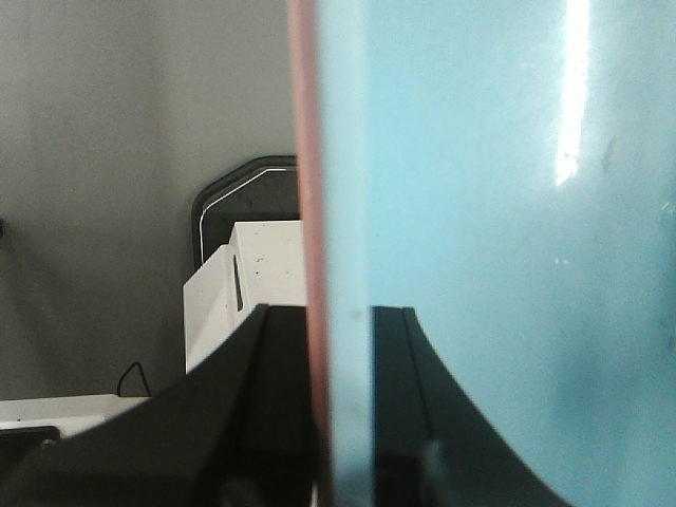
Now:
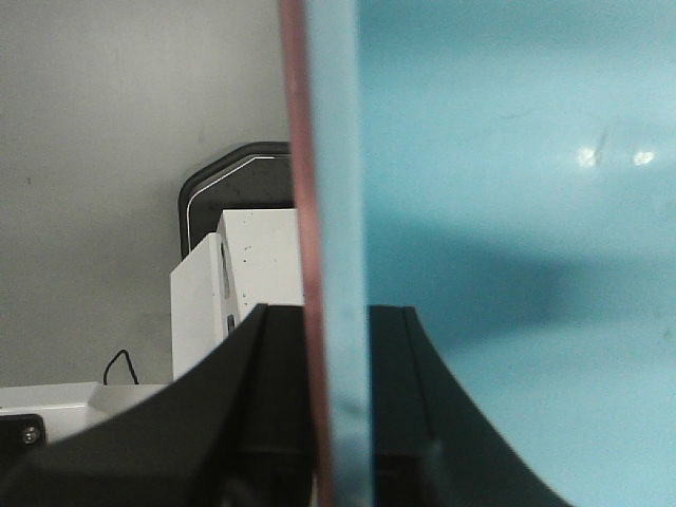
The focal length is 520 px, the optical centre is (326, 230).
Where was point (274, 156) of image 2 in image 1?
[285, 168]
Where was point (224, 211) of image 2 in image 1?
[236, 223]
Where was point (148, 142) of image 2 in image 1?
[160, 157]
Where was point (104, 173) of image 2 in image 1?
[117, 188]
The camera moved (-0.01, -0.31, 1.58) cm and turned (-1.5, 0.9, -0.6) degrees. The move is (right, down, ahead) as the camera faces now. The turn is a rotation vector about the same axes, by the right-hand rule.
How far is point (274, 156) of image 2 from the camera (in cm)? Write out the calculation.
Same point in image 1: (285, 168)
Lens distortion: small
Corrected for the turn = (285, 168) rotated by (1.5, -0.9, 0.6) degrees = (277, 154)
Shift in x = 277 - 274 = 3 px, too small to triangulate
Depth: about 91.9 cm
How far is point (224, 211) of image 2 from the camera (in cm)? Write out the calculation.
Same point in image 1: (236, 223)
Lens distortion: small
Corrected for the turn = (236, 223) rotated by (1.5, -0.9, 0.6) degrees = (228, 208)
Shift in x = 228 - 224 = 4 px, too small to triangulate
Depth: about 86.2 cm
